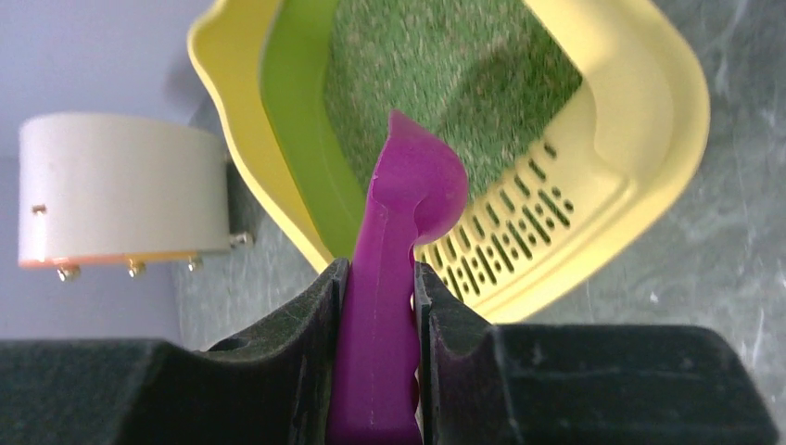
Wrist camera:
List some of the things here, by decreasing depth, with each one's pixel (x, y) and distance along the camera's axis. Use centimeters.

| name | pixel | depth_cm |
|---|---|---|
| white cylindrical container | [95, 188] | 45.0 |
| green artificial grass mat | [486, 78] | 30.3 |
| yellow litter box | [627, 145] | 17.6 |

